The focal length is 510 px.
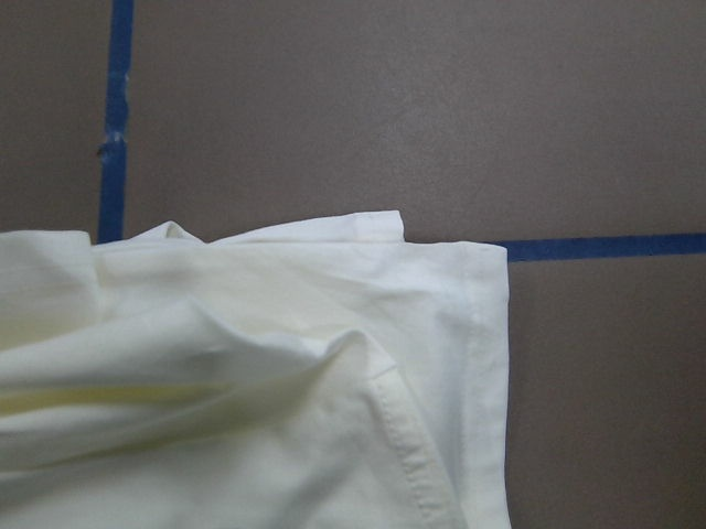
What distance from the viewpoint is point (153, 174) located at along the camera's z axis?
0.728 feet

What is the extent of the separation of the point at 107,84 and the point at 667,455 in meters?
0.291

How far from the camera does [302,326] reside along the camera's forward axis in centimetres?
18.8

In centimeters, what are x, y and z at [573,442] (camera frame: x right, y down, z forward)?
(8.8, 7.2, 20.4)

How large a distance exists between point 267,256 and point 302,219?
0.039m

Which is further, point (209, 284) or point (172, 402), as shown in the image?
point (209, 284)

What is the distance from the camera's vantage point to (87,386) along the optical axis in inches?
5.67

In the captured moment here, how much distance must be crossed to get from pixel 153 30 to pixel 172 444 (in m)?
0.192

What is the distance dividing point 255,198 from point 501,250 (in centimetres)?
10.7

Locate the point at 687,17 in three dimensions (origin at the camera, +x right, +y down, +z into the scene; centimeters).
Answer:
(18.6, -13.8, 28.3)

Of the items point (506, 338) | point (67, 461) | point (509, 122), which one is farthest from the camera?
point (509, 122)

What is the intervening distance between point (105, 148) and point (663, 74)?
0.280m

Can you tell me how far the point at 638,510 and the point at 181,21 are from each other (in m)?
0.295

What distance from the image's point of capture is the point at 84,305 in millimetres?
169

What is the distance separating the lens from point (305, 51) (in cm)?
25.0

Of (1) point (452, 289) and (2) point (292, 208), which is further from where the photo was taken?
(2) point (292, 208)

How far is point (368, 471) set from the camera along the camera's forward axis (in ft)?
0.559

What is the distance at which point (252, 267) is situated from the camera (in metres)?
0.187

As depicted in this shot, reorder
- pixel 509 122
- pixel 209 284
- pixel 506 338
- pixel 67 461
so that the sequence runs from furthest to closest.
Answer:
pixel 509 122 > pixel 506 338 > pixel 209 284 > pixel 67 461

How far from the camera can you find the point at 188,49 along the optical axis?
0.800 feet

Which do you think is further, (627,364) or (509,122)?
(509,122)

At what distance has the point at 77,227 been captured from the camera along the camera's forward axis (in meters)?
0.210

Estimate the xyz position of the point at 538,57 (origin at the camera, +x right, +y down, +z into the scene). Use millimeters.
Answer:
(95, -106, 263)
